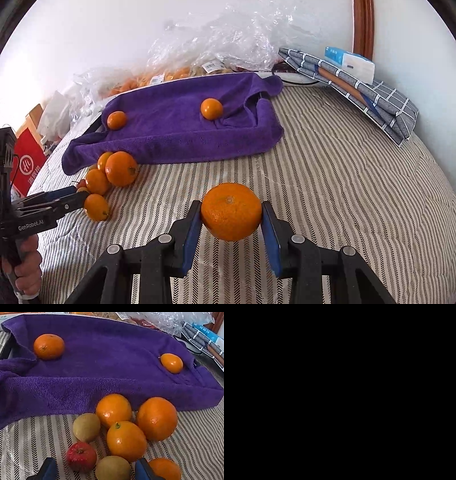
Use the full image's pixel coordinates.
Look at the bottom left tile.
Width-wise, the red fruit at (81, 456) comes in at 0.023 m.
The red fruit at (81, 456) is at a depth of 0.116 m.
